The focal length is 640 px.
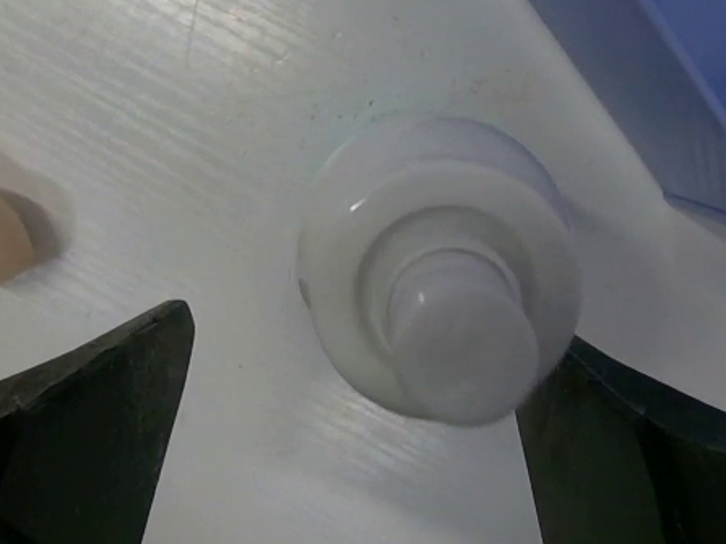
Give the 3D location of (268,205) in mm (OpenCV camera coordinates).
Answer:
(-31, -22, 213)

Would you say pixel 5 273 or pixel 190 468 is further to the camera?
pixel 190 468

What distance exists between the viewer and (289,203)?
8.36 inches

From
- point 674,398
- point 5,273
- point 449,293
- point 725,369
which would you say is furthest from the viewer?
point 725,369

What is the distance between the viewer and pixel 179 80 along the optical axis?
0.667 feet

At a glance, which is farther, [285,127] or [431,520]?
[431,520]

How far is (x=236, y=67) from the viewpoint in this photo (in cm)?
20.2

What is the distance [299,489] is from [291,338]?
0.193ft

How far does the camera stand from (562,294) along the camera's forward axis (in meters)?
0.076

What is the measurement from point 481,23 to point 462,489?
163mm

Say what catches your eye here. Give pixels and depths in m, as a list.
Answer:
- tray (569, 13): 0.171 m
- worktop (129, 30): 0.200 m
- small white bottle (440, 286): 0.062 m

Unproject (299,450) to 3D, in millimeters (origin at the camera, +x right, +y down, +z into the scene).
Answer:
(-23, 65, 235)

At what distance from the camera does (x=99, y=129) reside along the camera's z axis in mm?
208

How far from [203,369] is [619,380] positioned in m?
0.163

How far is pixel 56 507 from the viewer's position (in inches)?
3.60

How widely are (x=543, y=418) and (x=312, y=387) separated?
12.1 cm

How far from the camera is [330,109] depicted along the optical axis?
20.4 centimetres

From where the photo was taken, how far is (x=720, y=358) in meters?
0.222
